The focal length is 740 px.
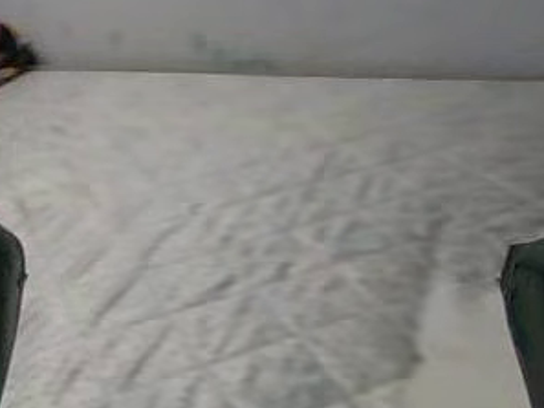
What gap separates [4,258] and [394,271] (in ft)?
2.402

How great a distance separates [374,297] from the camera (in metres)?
0.765

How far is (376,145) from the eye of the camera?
107.9 cm

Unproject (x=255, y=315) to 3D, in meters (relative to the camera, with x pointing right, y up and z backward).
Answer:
(-0.017, -0.112, -0.749)

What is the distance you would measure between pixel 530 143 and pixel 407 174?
0.182m

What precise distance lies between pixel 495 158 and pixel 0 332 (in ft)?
3.218

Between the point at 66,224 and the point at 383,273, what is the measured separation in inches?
16.19

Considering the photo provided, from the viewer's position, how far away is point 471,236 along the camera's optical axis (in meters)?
0.849

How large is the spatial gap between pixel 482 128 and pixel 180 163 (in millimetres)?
434

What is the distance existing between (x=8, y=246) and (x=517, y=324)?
0.068m

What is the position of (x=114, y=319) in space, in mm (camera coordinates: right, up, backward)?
(-163, -119, -755)

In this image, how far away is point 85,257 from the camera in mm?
868

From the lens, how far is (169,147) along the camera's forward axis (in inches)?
44.70

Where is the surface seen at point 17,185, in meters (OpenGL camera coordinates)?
(-0.371, 0.027, -1.060)

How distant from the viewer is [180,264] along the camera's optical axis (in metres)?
0.839

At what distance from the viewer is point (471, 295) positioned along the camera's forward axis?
0.614 metres

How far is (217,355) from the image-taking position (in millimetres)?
698

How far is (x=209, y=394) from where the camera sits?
0.653m
